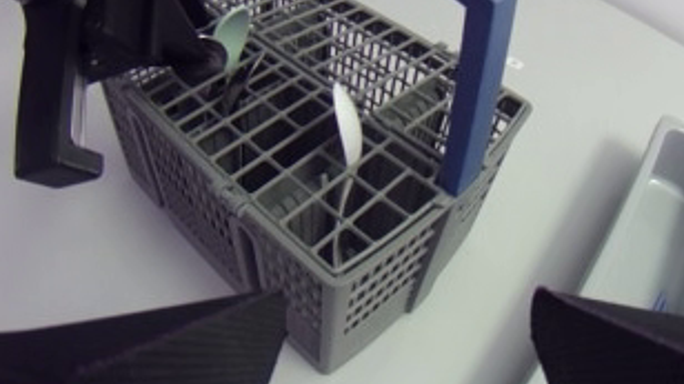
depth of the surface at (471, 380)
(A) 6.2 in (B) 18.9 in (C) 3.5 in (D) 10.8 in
(D) 10.8 in

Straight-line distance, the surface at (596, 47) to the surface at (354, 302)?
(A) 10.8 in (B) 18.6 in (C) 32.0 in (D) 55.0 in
(B) 18.6 in

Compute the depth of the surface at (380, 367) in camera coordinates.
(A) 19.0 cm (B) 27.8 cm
(B) 27.8 cm

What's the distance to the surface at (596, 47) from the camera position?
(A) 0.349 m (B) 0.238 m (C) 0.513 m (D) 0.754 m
(C) 0.513 m

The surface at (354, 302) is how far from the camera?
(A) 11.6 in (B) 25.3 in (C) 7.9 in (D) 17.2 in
(C) 7.9 in

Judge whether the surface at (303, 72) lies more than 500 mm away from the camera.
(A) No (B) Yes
(A) No

